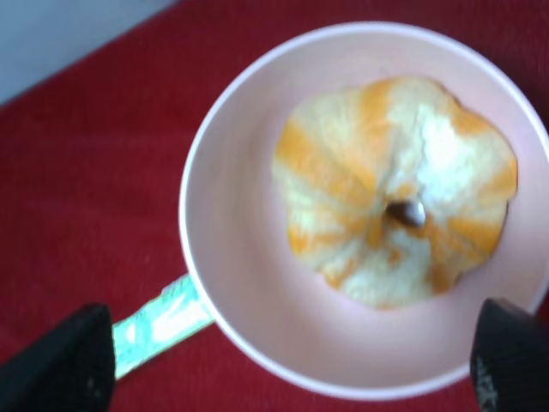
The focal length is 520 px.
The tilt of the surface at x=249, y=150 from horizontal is 72 degrees.
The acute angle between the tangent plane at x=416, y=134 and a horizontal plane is 17 degrees.
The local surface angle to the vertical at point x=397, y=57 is 12 degrees.
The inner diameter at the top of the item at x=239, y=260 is 5 inches.
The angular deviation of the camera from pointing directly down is 12 degrees.
